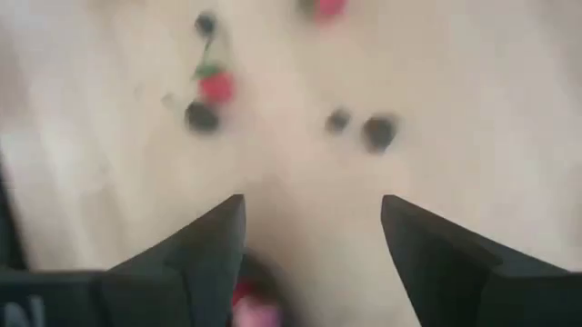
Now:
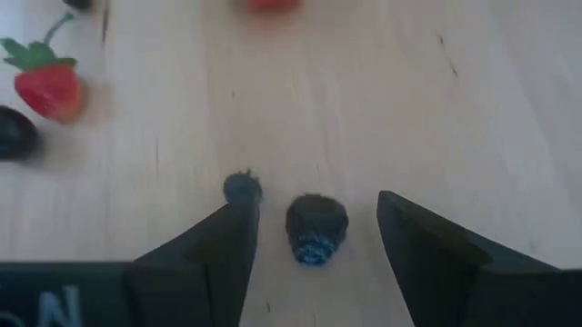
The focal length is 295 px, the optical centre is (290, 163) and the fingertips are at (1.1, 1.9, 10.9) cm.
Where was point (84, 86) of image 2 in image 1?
[231, 82]
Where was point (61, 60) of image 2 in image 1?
[220, 69]
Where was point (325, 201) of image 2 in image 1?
[381, 122]
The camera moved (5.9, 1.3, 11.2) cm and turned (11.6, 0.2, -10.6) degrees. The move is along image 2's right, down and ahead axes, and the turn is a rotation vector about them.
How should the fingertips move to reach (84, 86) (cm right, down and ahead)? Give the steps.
In image 1: (231, 82)
Lens distortion: small
Without the rotation = (231, 82) rotated by (-11.6, -0.2, 10.6) degrees = (242, 134)
Disparity in x = 242 - 84 = 158 px
Pixels from centre = 242 - 290 = -48 px
Depth = (focal length · move right - pixels from centre · move ahead) / disparity = (295 · 5.9 - (-48) · 11.2) / 158 = (1740.5 - (-537.6)) / 158 = 2278.1 / 158 = 14.4 cm
Right of the camera ≈ -10.2 cm
Down from the camera ≈ -3.8 cm
From the fingertips = (right, down, depth) - fingertips = (-10.2, -3.8, 14.4) - (1.1, 1.9, 10.9) = (-11.3, -5.7, 3.5) cm
Is that point where the fingertips would close? no
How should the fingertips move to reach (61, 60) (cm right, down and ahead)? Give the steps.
In image 1: (220, 69)
Lens distortion: small
Without the rotation = (220, 69) rotated by (-11.6, -0.2, 10.6) degrees = (234, 121)
Disparity in x = 234 - 61 = 173 px
Pixels from centre = 234 - 290 = -56 px
Depth = (focal length · move right - pixels from centre · move ahead) / disparity = (295 · 5.9 - (-56) · 11.2) / 173 = (1740.5 - (-627.2)) / 173 = 2367.7 / 173 = 13.7 cm
Right of the camera ≈ -10.8 cm
Down from the camera ≈ -4.9 cm
From the fingertips = (right, down, depth) - fingertips = (-10.8, -4.9, 13.7) - (1.1, 1.9, 10.9) = (-11.9, -6.8, 2.8) cm
Is that point where the fingertips would close? no
